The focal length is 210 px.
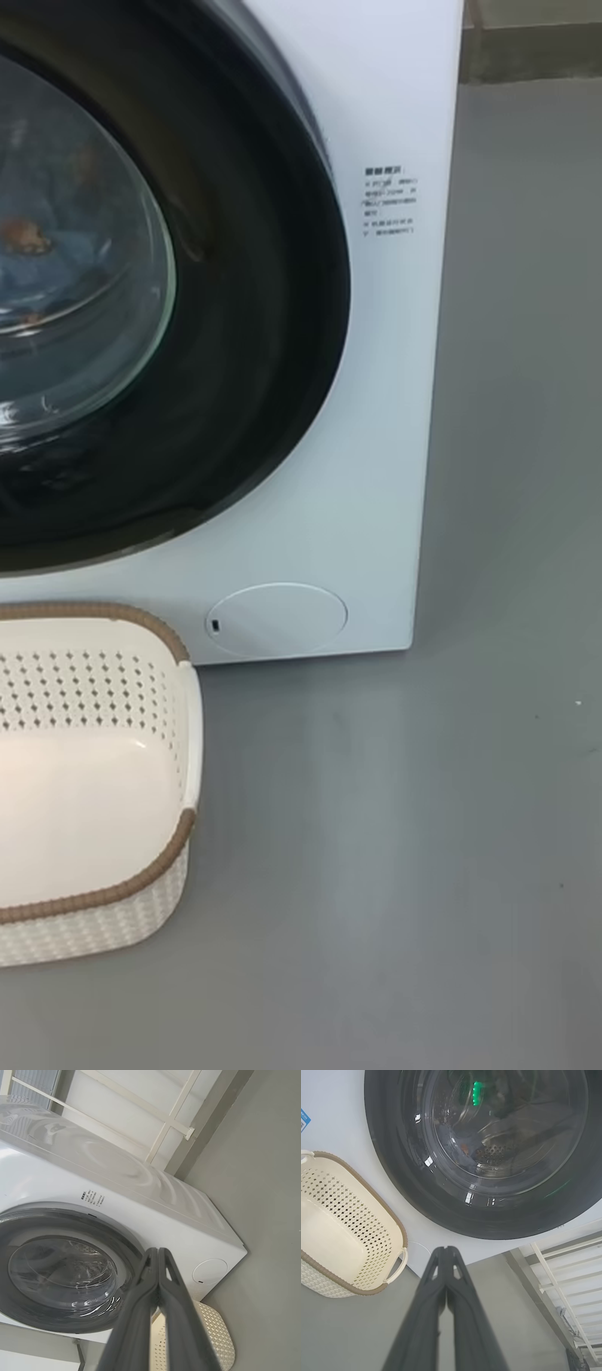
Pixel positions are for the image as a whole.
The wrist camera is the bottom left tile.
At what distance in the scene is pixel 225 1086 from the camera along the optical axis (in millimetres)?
985

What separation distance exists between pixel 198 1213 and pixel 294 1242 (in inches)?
9.36

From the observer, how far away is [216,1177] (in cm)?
89.4

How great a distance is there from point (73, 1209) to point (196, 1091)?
40.58 inches

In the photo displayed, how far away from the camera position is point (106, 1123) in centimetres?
105.3

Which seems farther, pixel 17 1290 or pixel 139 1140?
pixel 139 1140

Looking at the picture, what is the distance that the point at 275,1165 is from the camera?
0.606m

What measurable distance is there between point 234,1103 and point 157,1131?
1.329 ft

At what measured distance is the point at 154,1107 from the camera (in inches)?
39.46

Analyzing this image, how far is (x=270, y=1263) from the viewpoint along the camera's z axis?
50.3 cm

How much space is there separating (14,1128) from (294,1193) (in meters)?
0.668

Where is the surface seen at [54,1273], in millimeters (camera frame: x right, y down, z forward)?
(-274, 154, 587)

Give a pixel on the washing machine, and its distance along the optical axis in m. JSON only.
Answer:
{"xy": [51, 1182], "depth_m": 0.403}

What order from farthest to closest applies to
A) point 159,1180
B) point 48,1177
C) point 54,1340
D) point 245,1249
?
1. point 54,1340
2. point 159,1180
3. point 245,1249
4. point 48,1177

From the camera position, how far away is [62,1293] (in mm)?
624

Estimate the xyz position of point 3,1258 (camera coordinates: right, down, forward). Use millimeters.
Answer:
(-348, 90, 480)

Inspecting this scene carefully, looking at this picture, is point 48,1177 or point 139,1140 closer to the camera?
point 48,1177

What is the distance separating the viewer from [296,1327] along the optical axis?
39.7 centimetres
